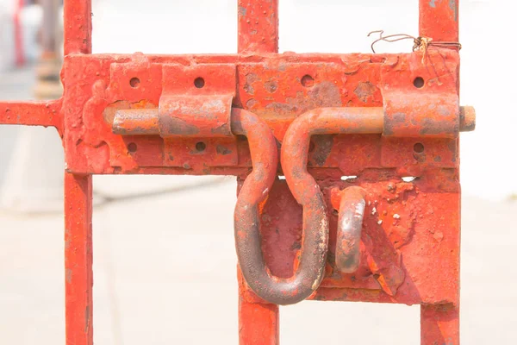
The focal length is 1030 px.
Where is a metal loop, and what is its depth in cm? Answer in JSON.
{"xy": [251, 222], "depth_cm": 61.6}
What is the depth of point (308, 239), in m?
0.615
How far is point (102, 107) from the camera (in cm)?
65.0
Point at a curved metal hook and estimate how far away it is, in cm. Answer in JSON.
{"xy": [312, 187], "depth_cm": 61.3}
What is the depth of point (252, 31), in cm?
64.5
